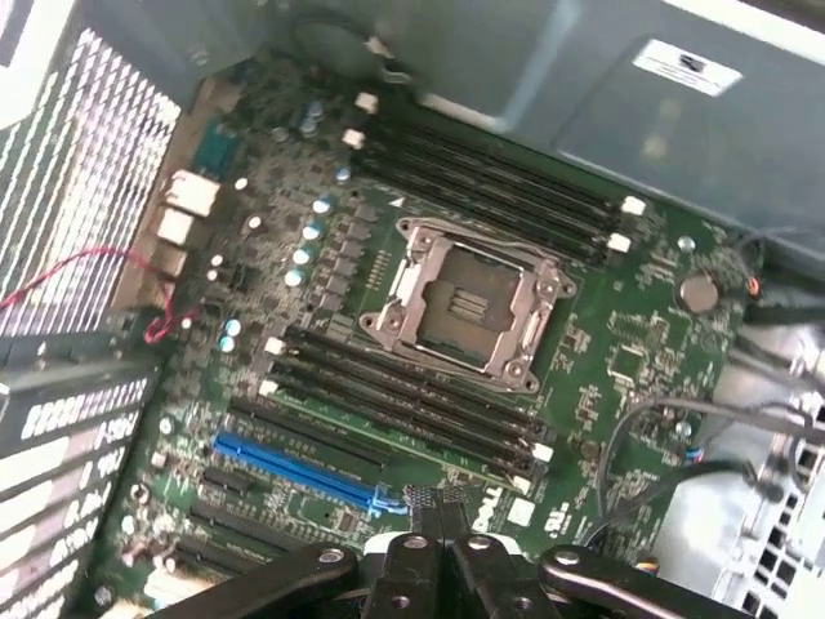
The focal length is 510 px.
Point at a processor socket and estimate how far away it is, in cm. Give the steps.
Position in the image: (471, 302)
Opposite edges: (397, 276), (543, 330)
Span in the image = sqrt((543 - 397)**2 + (330 - 276)**2) = 156 px
Physical span ~ 8.3 cm
Distance from the camera = focal length * physical span / span in the image = 510 * 8.3 / 156 = 27.1 cm
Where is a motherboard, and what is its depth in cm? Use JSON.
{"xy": [440, 306], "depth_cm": 27.4}
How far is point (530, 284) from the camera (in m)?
0.271
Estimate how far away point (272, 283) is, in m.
0.278
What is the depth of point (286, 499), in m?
0.278
